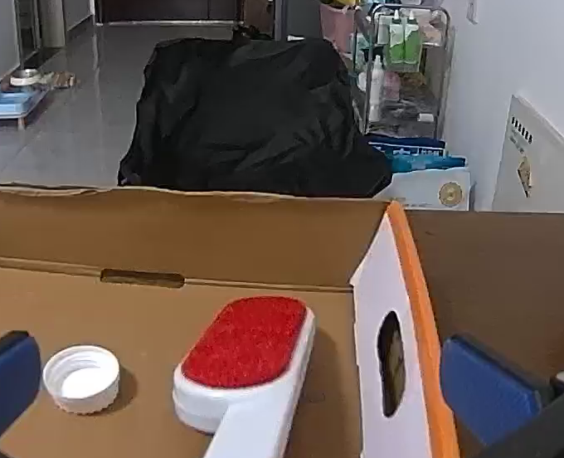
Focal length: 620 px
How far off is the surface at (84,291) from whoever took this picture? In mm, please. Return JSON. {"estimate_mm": 403}
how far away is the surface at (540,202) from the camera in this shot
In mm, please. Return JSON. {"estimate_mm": 1204}
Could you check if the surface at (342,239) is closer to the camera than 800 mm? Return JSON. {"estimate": true}
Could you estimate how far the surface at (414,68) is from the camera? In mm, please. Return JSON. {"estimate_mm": 1784}
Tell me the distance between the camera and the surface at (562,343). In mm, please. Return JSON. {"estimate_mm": 374}
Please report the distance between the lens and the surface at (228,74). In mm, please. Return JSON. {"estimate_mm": 1433}
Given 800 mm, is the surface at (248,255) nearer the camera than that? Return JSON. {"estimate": true}
